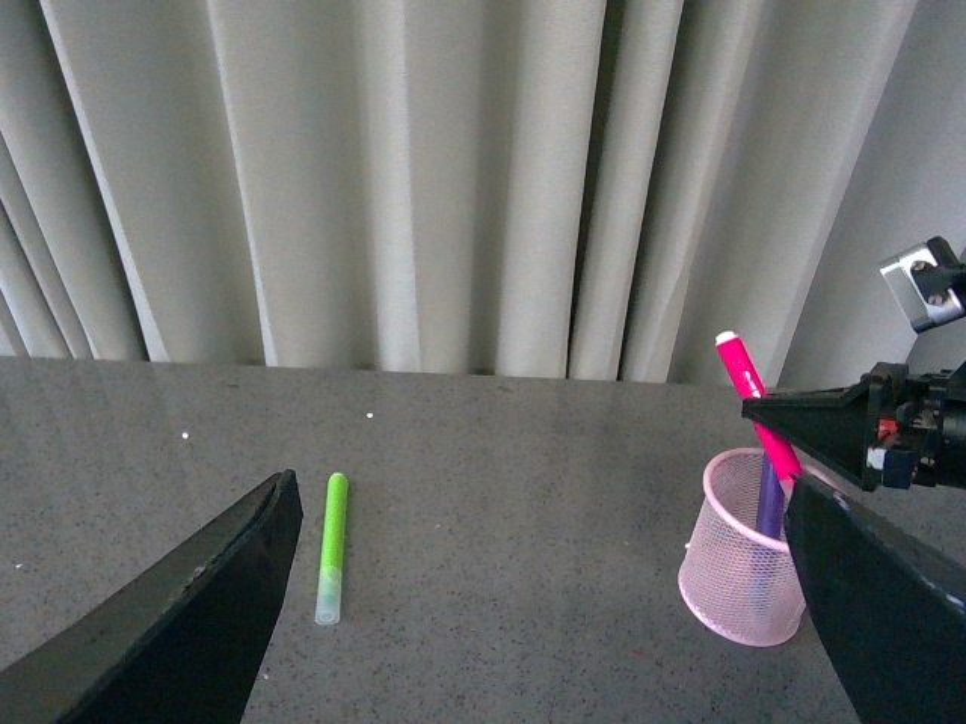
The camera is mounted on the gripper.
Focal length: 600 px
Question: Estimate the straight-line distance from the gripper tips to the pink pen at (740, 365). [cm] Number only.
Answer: 26.4

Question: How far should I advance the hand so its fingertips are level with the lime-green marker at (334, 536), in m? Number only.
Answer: 0.242

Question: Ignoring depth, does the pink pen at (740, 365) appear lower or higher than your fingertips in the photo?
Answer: higher

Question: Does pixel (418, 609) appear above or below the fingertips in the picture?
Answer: below

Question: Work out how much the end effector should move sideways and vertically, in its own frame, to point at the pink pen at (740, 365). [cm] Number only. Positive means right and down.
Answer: [13.2, 9.3]

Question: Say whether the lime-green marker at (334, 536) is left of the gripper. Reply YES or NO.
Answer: YES

